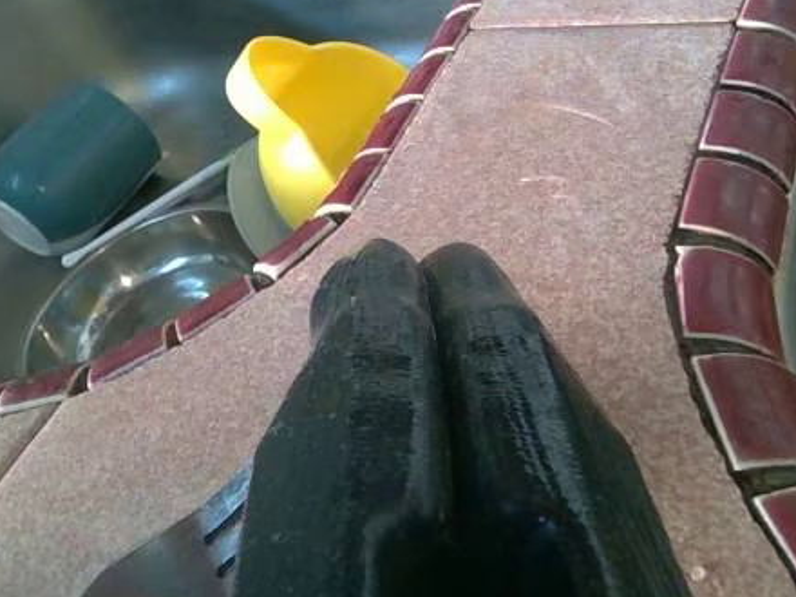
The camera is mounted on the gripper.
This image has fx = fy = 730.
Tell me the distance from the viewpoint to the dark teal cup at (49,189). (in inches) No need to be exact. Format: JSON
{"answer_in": 17}
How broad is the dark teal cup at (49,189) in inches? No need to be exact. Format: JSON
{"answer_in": 4}
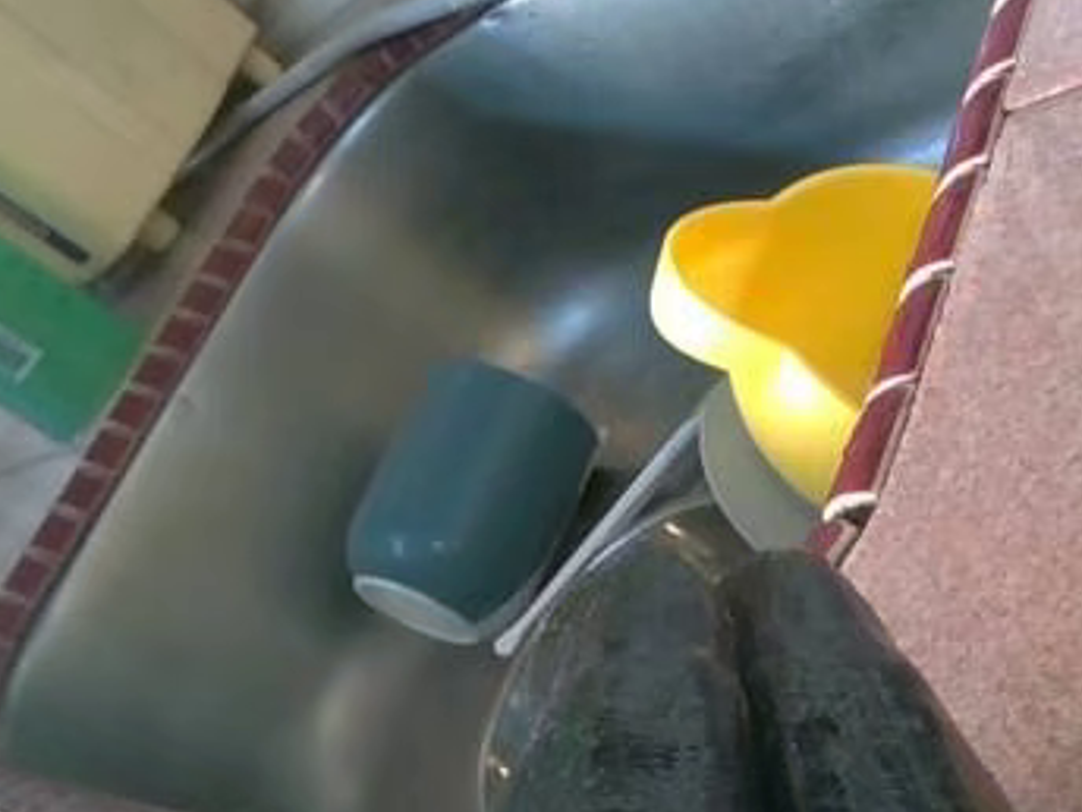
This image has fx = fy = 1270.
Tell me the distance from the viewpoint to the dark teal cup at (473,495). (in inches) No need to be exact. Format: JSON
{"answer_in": 19}
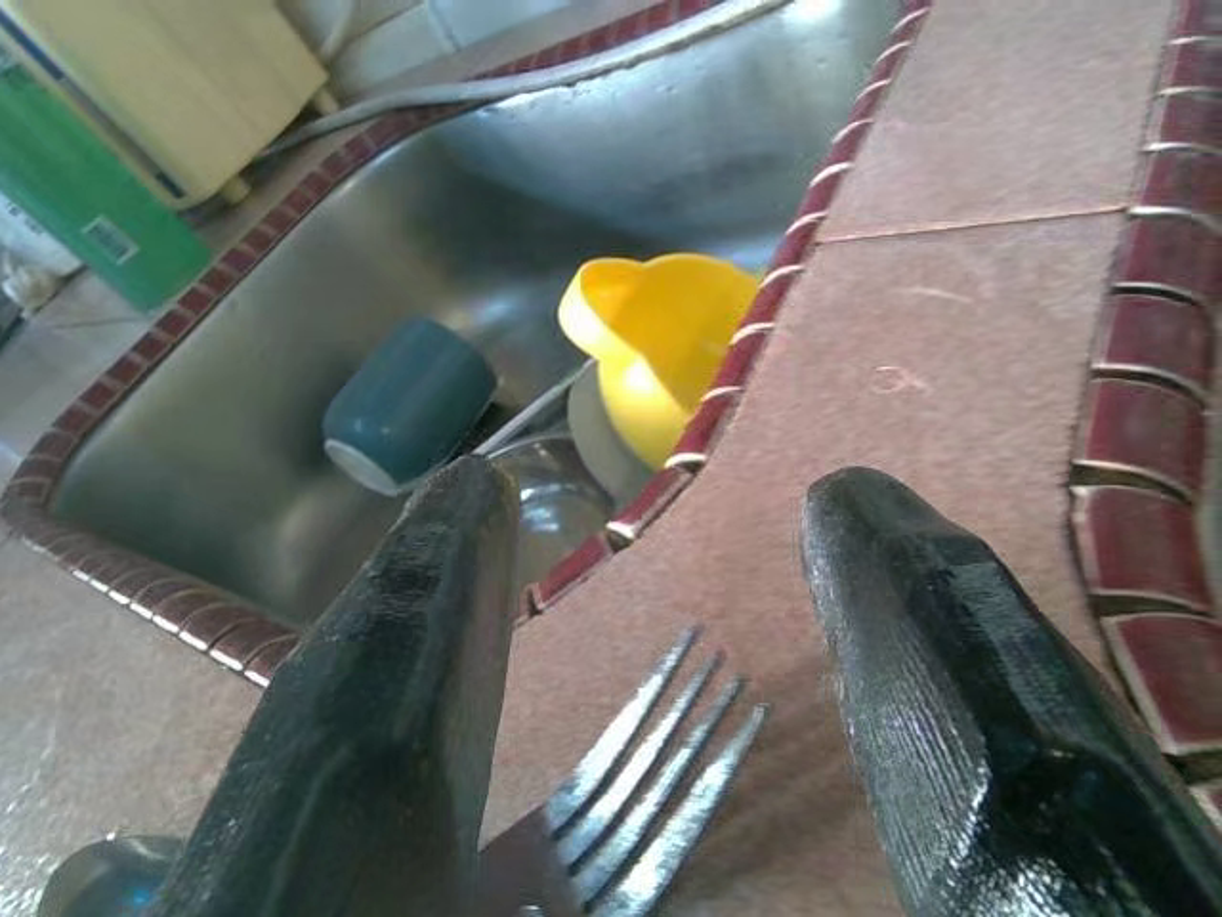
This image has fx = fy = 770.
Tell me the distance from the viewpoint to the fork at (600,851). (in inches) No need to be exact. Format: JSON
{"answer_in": 4}
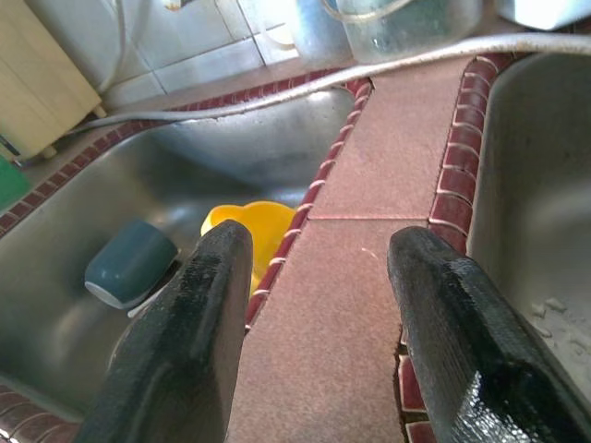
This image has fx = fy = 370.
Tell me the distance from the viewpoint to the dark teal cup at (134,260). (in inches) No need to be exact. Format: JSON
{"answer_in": 18}
